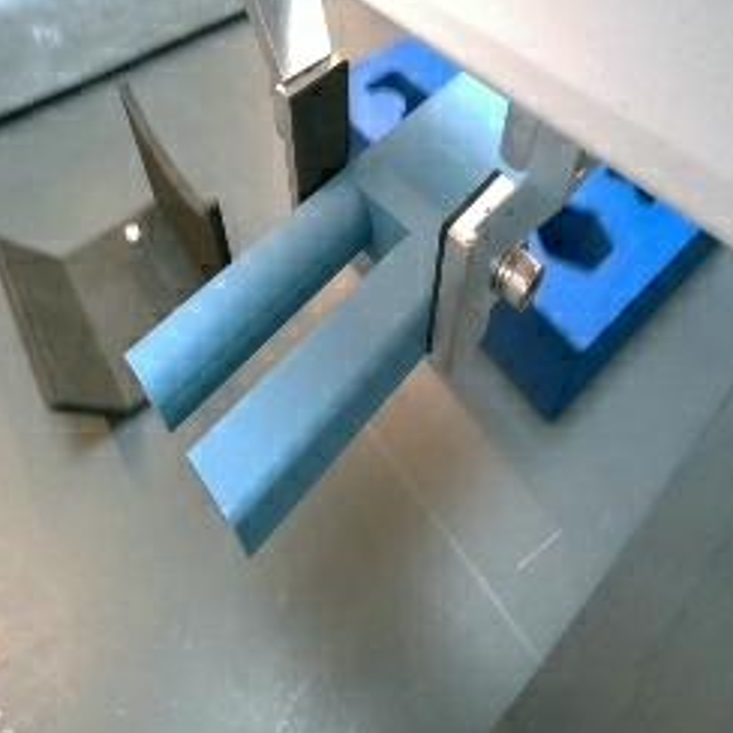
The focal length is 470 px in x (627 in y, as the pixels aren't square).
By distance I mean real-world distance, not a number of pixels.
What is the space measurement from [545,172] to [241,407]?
0.258 ft

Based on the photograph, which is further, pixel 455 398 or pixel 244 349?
pixel 455 398

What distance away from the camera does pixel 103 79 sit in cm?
43.1

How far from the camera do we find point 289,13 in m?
0.129

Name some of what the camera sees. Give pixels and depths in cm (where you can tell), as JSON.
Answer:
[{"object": "board", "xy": [572, 262]}, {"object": "fixture", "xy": [112, 262], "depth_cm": 31.2}]

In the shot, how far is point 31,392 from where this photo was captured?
27.2 centimetres

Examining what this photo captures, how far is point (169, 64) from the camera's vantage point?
0.443 m

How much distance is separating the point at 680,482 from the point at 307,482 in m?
0.210

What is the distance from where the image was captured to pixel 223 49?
455 millimetres

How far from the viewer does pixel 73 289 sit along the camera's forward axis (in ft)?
0.981

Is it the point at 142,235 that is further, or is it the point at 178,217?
the point at 142,235

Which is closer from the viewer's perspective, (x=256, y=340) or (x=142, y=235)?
(x=256, y=340)

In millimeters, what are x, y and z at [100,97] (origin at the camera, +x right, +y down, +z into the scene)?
(-242, -183, 417)

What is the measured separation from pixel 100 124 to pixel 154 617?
333 millimetres

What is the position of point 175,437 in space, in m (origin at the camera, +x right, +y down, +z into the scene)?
(-0.106, 0.029, 0.258)

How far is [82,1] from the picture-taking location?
416mm

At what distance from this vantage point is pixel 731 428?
243 millimetres

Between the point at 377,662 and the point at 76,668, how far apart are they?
0.134 metres
